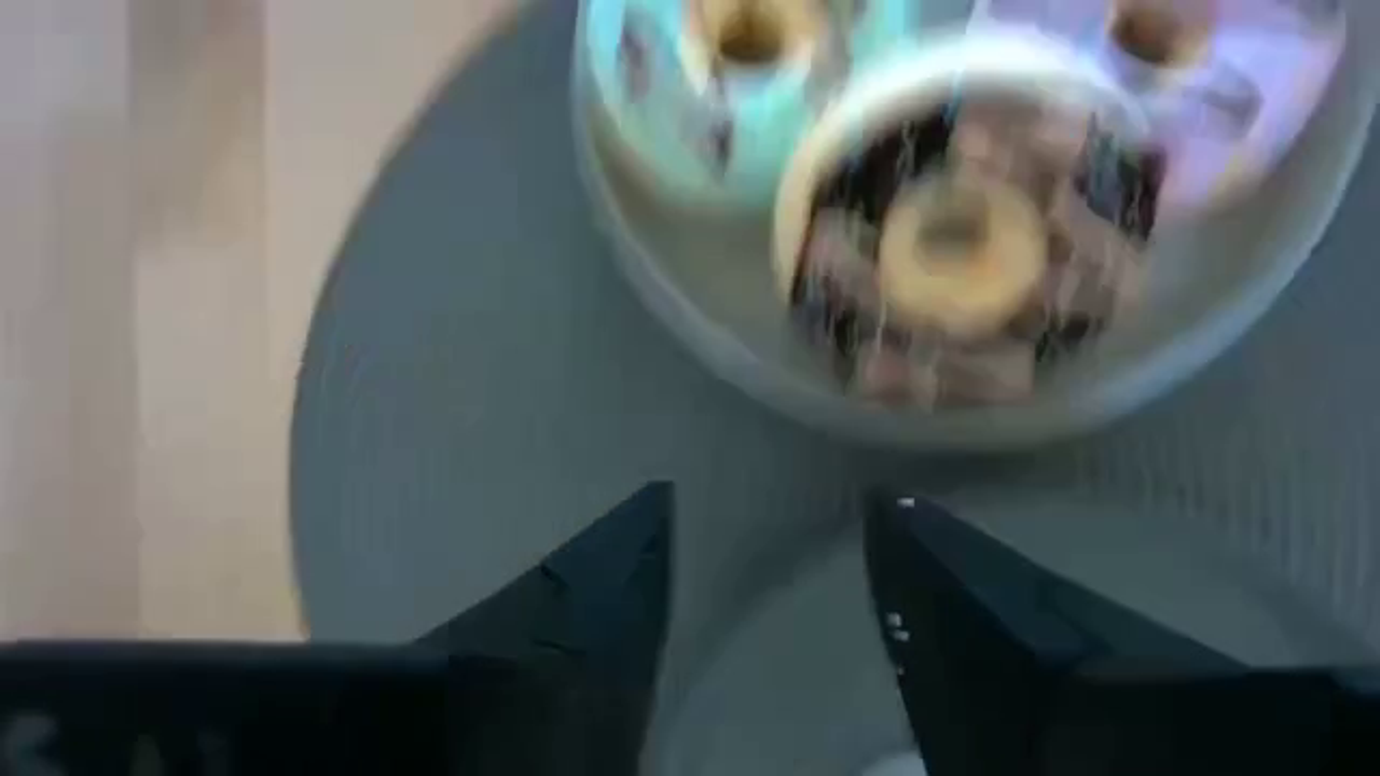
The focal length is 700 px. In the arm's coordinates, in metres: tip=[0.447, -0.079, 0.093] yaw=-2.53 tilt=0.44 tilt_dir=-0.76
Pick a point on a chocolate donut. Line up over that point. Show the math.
Chocolate donut: pixel (964, 244)
Spot straight below the gripper: (761, 488)
Offset right in the picture ~ 0.045 m
Offset up in the picture ~ 0.056 m
Picture right, in the arm's axes = (cos(yaw), sin(yaw)) = (cos(-2.53), sin(-2.53)) = (-0.819, -0.574)
Picture up, in the arm's axes = (-sin(yaw), cos(yaw)) = (0.574, -0.819)
Move = offset right * picture right + offset up * picture up = 0.045 * (-0.819, -0.574) + 0.056 * (0.574, -0.819) = (-0.005, -0.072) m
Goal = tip + move = (0.447, -0.079) + (-0.005, -0.072) = (0.442, -0.151) m
Distance to move = sqrt((-0.005)**2 + (-0.072)**2) = 0.072 m
Lined up before moving (within 0.02 m)? 0.072 >= 0.02, so no
